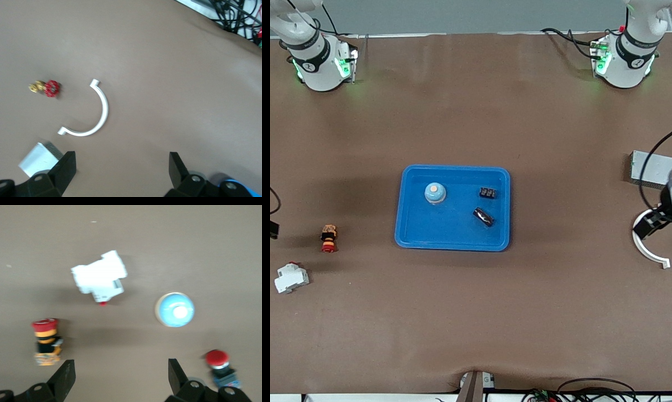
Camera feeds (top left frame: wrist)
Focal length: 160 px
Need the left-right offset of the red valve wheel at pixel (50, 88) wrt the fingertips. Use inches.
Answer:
Left 8.9 inches.
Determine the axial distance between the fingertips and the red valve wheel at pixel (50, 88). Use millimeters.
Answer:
298 millimeters.
